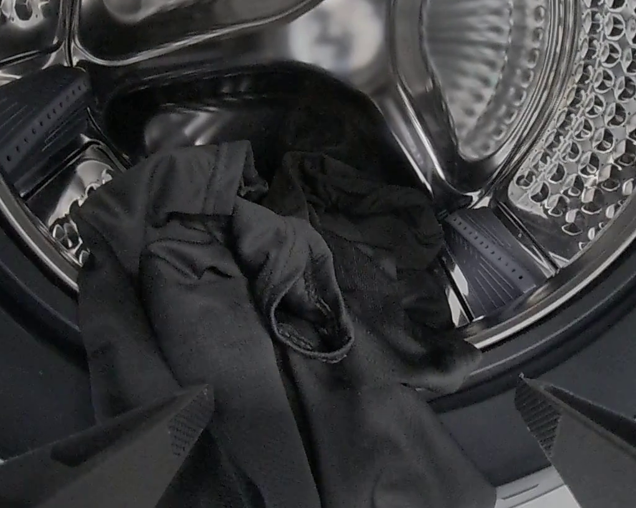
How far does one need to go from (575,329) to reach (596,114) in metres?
0.233

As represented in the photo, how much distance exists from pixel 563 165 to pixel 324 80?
25.1 cm

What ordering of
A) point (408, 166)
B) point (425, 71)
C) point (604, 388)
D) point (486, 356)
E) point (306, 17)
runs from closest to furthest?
point (604, 388)
point (486, 356)
point (306, 17)
point (425, 71)
point (408, 166)

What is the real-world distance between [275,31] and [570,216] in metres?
0.311

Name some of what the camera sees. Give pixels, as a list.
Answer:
- black garment [309, 444]

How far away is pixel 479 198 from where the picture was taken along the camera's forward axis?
0.357 meters

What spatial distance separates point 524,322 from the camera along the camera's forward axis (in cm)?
15.3

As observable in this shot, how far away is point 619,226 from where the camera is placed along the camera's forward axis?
5.34 inches

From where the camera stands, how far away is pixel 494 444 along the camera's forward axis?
0.404ft

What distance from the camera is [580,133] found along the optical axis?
0.795 feet

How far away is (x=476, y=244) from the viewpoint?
280 mm

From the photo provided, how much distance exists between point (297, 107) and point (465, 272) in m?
0.230

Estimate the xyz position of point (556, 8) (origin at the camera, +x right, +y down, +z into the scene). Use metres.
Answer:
(0.244, -0.254, 0.221)

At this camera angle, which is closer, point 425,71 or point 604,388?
point 604,388

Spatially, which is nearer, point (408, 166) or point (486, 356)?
point (486, 356)

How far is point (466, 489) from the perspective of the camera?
0.113 meters

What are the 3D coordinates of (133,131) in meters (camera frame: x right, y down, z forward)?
(-0.187, -0.118, 0.289)

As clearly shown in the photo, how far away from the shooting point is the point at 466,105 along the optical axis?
29.8 cm
